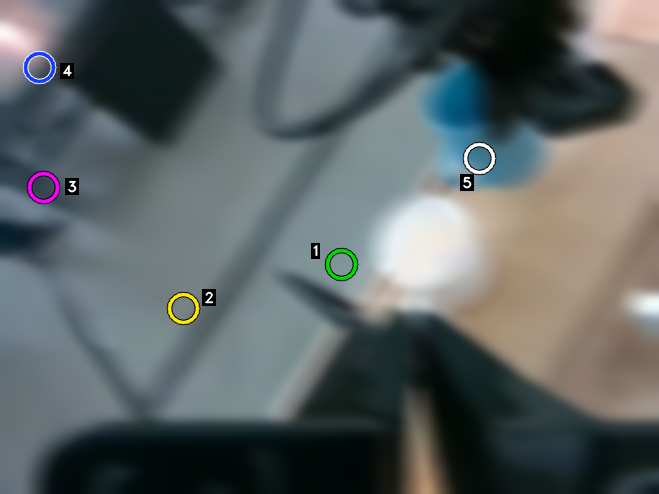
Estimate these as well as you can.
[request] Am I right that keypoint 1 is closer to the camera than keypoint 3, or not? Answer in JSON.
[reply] {"estimate": true}
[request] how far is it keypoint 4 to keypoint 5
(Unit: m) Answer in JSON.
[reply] {"estimate_m": 2.67}
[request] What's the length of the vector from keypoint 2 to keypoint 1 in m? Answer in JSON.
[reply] {"estimate_m": 0.81}
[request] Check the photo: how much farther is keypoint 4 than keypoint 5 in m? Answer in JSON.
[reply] {"estimate_m": 2.00}
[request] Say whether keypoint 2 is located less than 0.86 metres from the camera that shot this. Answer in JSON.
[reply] {"estimate": false}
